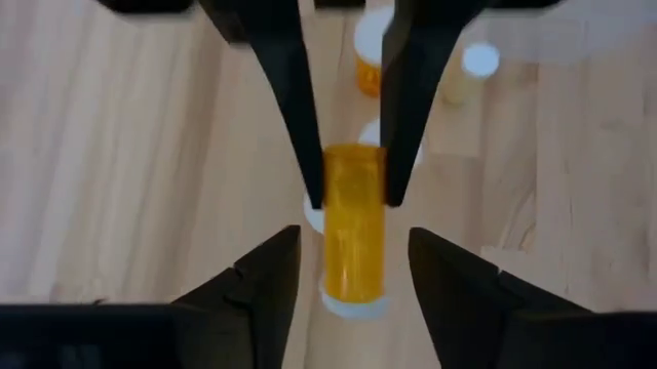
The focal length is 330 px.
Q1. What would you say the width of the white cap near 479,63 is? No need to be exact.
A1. about 3 cm

